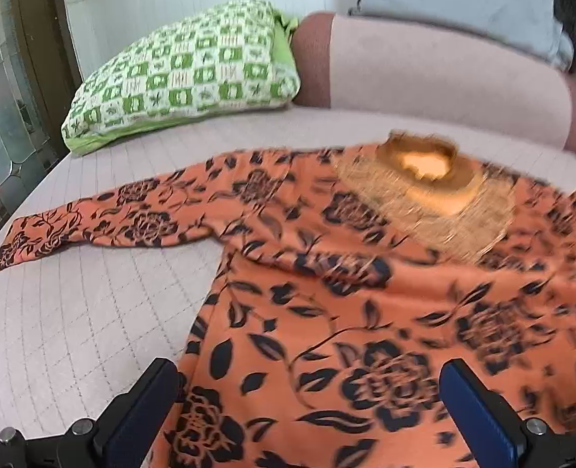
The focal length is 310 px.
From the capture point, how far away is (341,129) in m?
0.544

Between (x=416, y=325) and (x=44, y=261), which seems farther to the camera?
(x=44, y=261)

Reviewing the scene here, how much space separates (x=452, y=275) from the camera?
0.259m

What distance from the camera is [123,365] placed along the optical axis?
0.260 meters

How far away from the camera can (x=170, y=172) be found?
18.17 inches

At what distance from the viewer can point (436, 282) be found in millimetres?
260

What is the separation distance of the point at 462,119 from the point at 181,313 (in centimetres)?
66.3

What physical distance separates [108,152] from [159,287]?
1.323 ft

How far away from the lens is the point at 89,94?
487 mm

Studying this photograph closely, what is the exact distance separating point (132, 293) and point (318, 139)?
0.380m

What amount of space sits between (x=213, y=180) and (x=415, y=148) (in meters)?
0.301

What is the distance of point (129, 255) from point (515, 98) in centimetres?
80.8

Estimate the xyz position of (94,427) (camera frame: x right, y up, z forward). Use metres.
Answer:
(-0.058, -0.053, 0.063)

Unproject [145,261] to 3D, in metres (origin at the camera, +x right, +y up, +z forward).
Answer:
(-0.176, -0.030, 0.350)

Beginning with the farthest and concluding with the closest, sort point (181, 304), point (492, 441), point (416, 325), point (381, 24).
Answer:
point (381, 24) > point (181, 304) > point (416, 325) > point (492, 441)

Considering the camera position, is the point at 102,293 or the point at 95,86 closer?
the point at 102,293

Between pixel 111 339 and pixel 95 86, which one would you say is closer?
pixel 111 339

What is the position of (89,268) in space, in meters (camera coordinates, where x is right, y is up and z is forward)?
(-0.268, -0.038, 0.351)

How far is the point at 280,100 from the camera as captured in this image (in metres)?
0.552

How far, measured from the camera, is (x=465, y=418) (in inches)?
3.15

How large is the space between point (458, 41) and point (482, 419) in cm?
74.4

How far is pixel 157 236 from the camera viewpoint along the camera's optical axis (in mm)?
367

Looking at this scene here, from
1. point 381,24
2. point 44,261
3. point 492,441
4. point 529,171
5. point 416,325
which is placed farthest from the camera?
point 381,24
